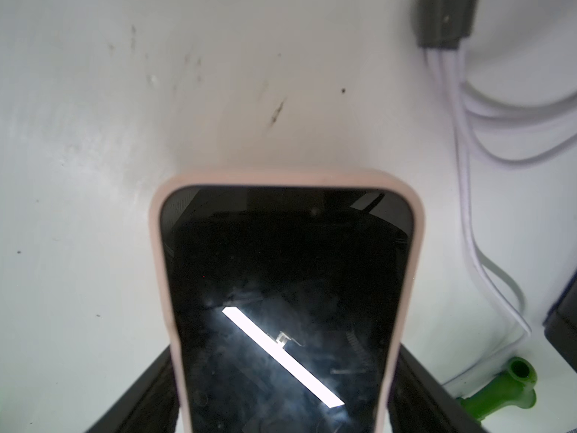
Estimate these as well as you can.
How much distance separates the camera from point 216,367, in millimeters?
About 80 mm.
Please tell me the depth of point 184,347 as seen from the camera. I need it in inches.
3.1 in from the camera.
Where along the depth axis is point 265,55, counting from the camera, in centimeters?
I'd say 7.8 cm.
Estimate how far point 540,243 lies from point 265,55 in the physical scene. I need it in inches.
Roughly 7.4 in in a straight line.
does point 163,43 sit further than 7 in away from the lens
no
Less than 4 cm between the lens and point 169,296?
no
